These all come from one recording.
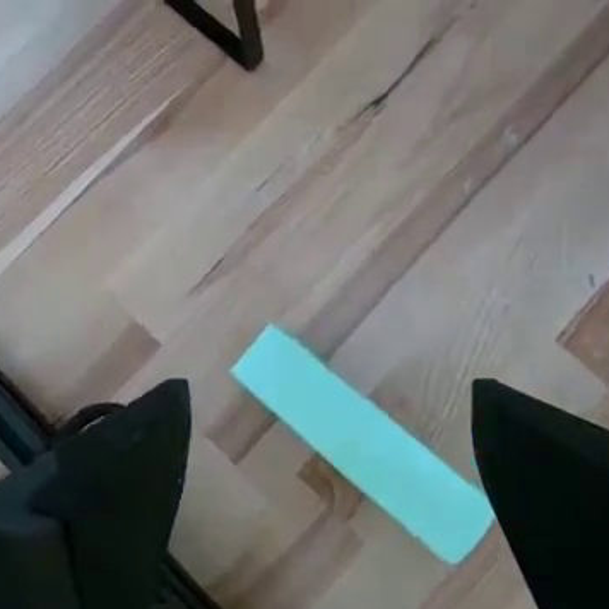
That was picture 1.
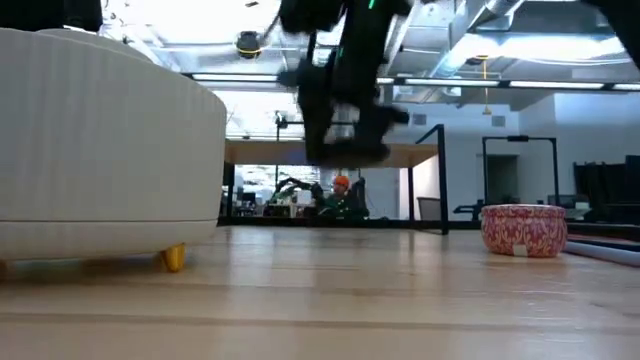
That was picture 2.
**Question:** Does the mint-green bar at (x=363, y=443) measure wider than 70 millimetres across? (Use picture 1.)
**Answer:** no

